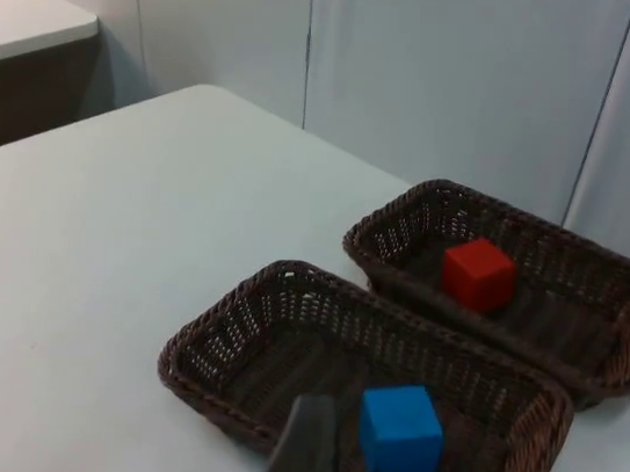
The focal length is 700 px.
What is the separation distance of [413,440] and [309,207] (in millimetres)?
408

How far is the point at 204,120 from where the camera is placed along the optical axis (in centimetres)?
103.6

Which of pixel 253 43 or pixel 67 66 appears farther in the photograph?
pixel 67 66

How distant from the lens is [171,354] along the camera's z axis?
0.559 meters

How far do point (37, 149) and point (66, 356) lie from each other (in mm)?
397

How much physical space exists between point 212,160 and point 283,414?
452 millimetres

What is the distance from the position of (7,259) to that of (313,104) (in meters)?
0.455

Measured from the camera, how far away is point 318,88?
97.4cm

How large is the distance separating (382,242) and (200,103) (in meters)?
0.474

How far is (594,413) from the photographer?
0.625 metres

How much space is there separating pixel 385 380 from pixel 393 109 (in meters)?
0.398

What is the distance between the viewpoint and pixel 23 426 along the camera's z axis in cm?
57.3

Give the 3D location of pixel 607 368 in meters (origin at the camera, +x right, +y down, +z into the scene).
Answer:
(0.260, 0.118, 0.636)

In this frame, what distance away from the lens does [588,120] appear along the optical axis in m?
0.721

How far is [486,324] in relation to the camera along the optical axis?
60.6 cm

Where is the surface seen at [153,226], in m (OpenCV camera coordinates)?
(-0.185, -0.011, 0.809)

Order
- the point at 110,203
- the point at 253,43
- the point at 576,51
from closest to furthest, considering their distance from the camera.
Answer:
the point at 576,51 < the point at 110,203 < the point at 253,43

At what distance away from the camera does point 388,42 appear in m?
0.859

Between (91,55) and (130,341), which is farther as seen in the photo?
(91,55)

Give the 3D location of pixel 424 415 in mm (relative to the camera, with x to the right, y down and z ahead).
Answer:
(81, 134, 524)

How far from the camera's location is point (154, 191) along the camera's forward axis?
2.854 feet

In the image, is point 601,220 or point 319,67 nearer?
point 601,220

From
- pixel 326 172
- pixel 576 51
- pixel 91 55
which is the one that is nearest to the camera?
pixel 576 51
